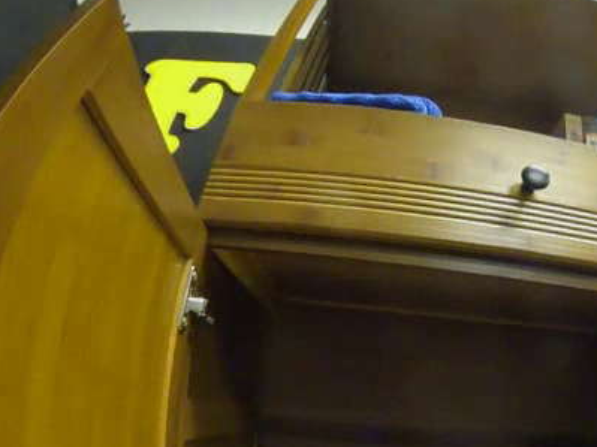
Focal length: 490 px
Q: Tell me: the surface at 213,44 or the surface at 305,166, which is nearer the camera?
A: The surface at 305,166.
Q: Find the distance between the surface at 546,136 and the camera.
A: 43.4 cm.
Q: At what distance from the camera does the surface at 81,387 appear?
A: 19.9 cm.
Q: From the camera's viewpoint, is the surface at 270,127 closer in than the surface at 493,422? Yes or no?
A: Yes.
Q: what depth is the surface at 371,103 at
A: 51.2 cm.
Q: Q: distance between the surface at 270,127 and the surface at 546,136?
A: 27.1 cm.
